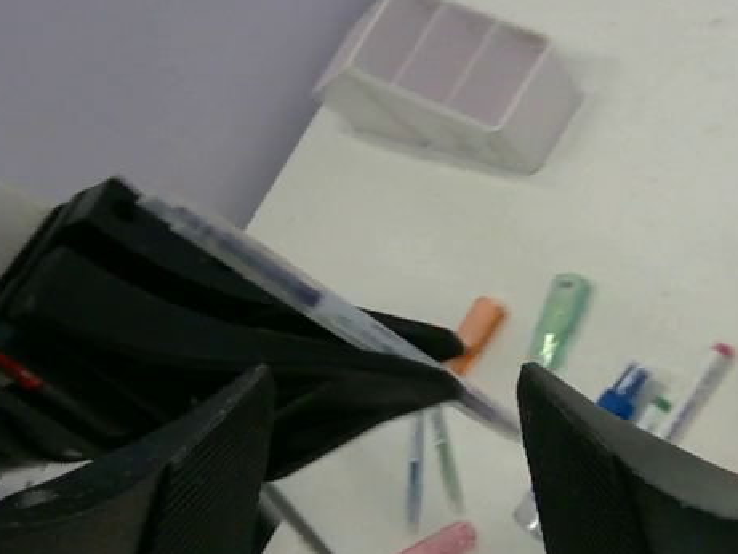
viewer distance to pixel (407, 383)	18.5 centimeters.
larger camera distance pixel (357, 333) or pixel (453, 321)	Pixel (453, 321).
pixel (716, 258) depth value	41.6 centimeters.
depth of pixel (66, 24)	68.8 centimeters.
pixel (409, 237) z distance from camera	62.4 centimeters.
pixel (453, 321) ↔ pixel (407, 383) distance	36.2 centimeters.
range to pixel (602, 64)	55.4 centimeters.
